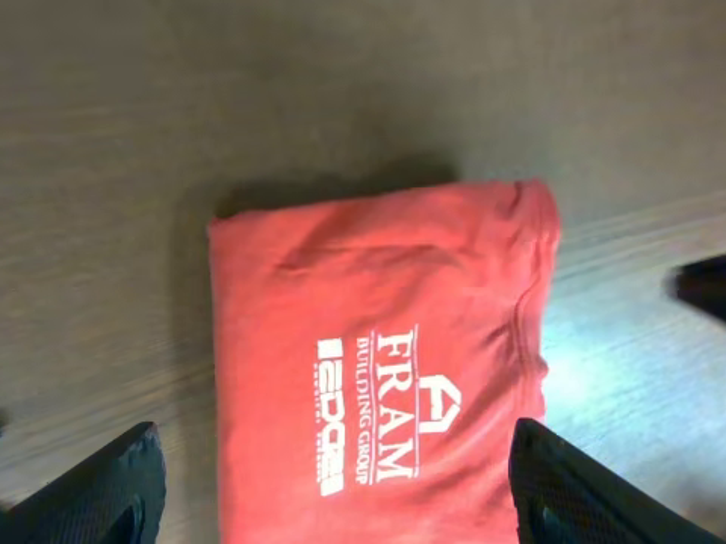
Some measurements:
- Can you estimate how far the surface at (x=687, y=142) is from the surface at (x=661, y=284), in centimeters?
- 11.9 cm
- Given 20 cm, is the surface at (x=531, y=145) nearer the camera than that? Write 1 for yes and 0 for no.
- 0
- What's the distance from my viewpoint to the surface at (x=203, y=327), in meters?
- 0.280 m
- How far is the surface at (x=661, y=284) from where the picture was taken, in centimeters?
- 41.5 cm
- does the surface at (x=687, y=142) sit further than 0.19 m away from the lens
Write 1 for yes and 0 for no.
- 1
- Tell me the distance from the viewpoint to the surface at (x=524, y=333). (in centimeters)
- 32.7 cm
